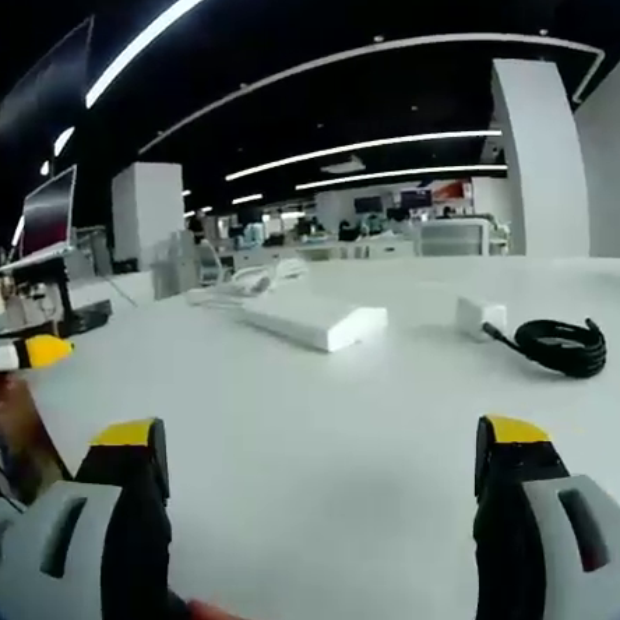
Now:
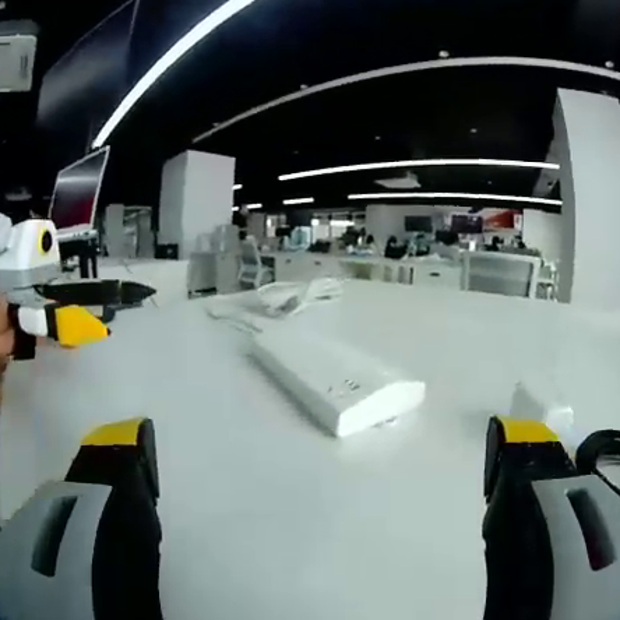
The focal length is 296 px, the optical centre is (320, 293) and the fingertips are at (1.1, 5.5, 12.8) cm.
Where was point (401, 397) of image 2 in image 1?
[371, 320]
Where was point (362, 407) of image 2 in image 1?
[342, 326]
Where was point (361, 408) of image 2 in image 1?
[342, 327]
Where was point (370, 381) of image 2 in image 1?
[345, 310]
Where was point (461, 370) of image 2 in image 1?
[418, 306]
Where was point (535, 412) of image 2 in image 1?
[474, 313]
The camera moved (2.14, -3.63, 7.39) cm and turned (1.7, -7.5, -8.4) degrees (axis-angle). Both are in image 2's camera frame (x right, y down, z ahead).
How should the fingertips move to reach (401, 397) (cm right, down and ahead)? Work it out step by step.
Same point in image 1: (371, 320)
Lens distortion: too large to triangulate
Depth ≈ 22.2 cm
Right of the camera ≈ 6.5 cm
Down from the camera ≈ 8.3 cm
Offset = (right, down, depth) - fingertips = (6.5, 8.3, 22.2) - (1.1, 5.5, 12.8) = (5.4, 2.8, 9.4) cm
Would closing now pinch that exact spot? no
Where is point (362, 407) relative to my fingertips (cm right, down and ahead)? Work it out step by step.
Same point in image 1: (342, 326)
Lens distortion: too large to triangulate
Depth ≈ 20.1 cm
Right of the camera ≈ 3.0 cm
Down from the camera ≈ 8.2 cm
Offset = (right, down, depth) - fingertips = (3.0, 8.2, 20.1) - (1.1, 5.5, 12.8) = (1.9, 2.7, 7.3) cm
Would closing now pinch that exact spot? no
